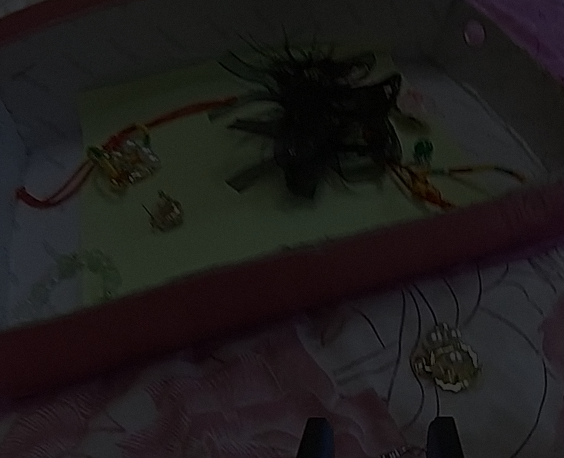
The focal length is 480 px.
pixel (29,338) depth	13 centimetres.
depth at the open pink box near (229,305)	15 centimetres.
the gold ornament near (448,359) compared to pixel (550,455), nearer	Pixel (550,455).
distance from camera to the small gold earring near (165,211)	21 centimetres.
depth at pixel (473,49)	26 centimetres.
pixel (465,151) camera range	24 centimetres.
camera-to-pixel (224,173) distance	23 centimetres.
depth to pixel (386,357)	16 centimetres.
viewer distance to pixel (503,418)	14 centimetres.
